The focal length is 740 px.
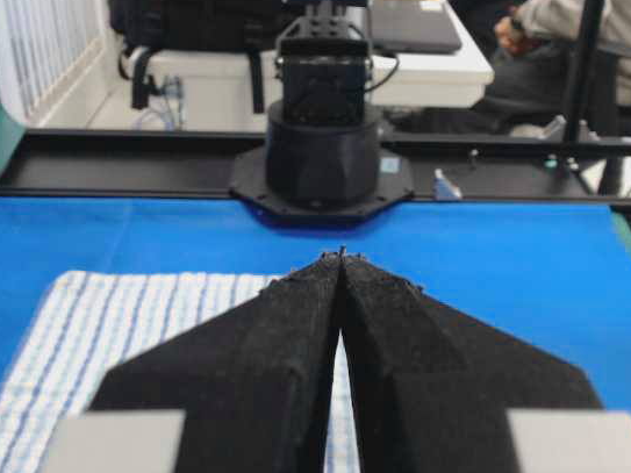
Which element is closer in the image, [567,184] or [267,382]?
[267,382]

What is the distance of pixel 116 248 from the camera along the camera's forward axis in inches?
29.66

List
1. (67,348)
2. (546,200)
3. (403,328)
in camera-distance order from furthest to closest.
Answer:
1. (546,200)
2. (67,348)
3. (403,328)

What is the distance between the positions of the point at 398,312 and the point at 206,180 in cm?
80.3

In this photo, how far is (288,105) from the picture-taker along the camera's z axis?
742 mm

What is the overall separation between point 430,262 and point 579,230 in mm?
185

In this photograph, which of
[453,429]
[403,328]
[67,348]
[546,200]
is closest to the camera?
[453,429]

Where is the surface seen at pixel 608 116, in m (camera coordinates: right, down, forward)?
(0.682, -0.279, 1.723)

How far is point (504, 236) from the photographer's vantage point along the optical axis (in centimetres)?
78.5

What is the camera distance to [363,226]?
0.80 meters

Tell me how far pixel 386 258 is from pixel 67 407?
34.0cm

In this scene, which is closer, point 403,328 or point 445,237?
point 403,328

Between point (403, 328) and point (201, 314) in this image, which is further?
point (201, 314)

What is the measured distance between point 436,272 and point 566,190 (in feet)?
0.88

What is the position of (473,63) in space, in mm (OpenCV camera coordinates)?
(311, -341, 1460)

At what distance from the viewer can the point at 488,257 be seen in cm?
74.8

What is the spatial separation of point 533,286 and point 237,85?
3.030ft

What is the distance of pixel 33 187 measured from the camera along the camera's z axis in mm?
869

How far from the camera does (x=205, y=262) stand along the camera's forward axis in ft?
2.40

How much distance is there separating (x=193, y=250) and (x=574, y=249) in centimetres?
39.2

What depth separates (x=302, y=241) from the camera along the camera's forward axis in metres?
0.77

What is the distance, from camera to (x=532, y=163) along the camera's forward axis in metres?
0.96

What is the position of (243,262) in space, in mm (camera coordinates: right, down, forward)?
(-71, 25, 734)
